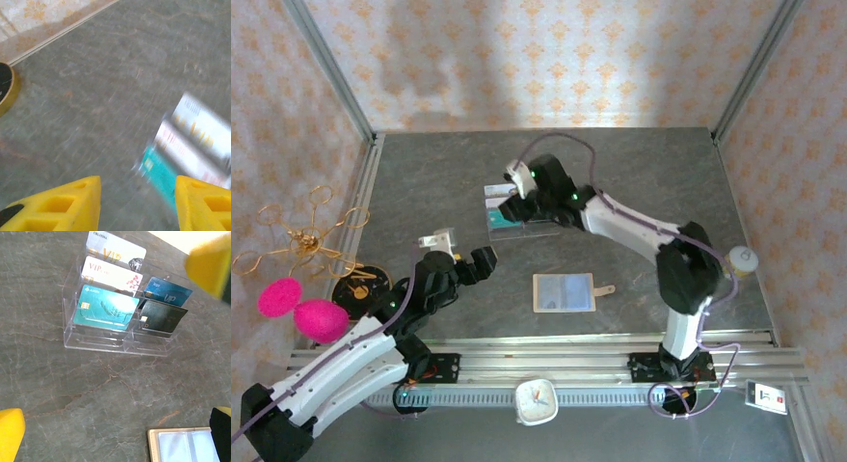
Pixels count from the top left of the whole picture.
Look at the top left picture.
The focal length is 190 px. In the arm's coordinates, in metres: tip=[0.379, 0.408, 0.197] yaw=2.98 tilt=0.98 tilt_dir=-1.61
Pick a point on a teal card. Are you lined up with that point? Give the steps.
Teal card: at (160, 175)
Spot straight below the gripper: (163, 205)
Gap right in the picture ≈ 0.002 m
Gap up in the picture ≈ 0.027 m
Picture right, in the arm's axes = (cos(yaw), sin(yaw)) = (cos(2.98), sin(2.98)) = (-0.987, 0.161)
Picture up, in the arm's axes = (-sin(yaw), cos(yaw)) = (-0.161, -0.987)
Move = gap right × picture right + gap up × picture up = 0.002 × (-0.987, 0.161) + 0.027 × (-0.161, -0.987) = (-0.006, -0.026) m
Target = tip + move = (0.379, 0.408) + (-0.006, -0.026) = (0.373, 0.382) m
Length of the move = √((-0.006)² + (-0.026)²) = 0.027 m
Lined up (within 0.02 m)? 0.027 ≥ 0.02, so no
